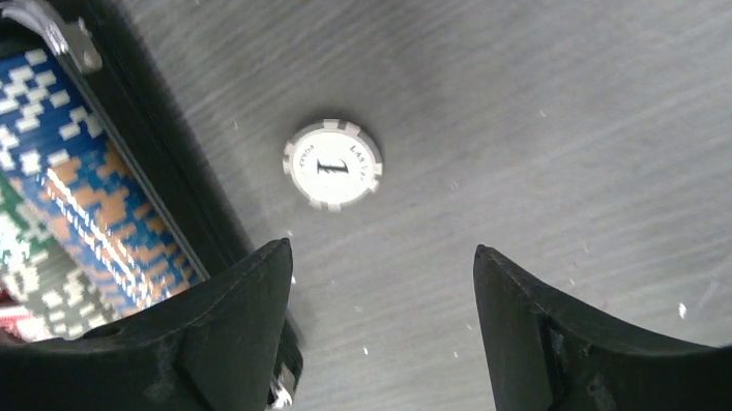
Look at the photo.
the white chip at (x=332, y=162) width estimate (millimetres): 37
